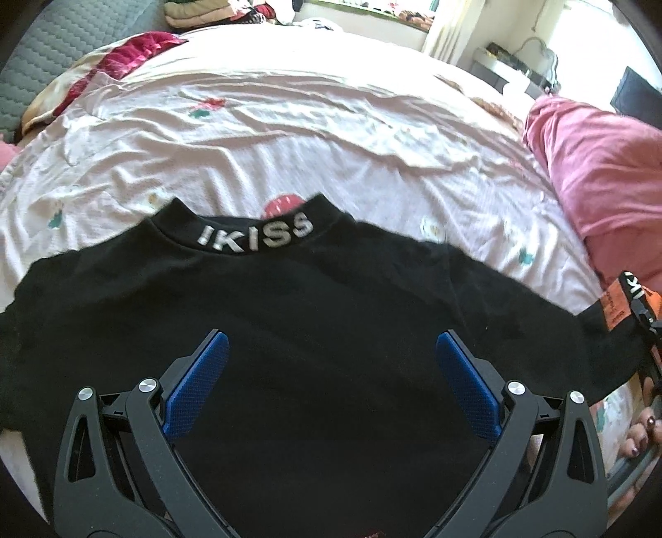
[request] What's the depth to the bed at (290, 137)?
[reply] 29.1 centimetres
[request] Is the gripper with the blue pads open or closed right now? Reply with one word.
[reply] Open
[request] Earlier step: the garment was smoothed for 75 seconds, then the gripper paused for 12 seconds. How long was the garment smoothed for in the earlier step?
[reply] 75 seconds
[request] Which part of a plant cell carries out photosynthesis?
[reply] The chloroplast
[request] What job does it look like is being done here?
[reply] Handling or folding clothes
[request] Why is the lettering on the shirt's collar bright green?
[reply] The lettering on the collar is white, not green.
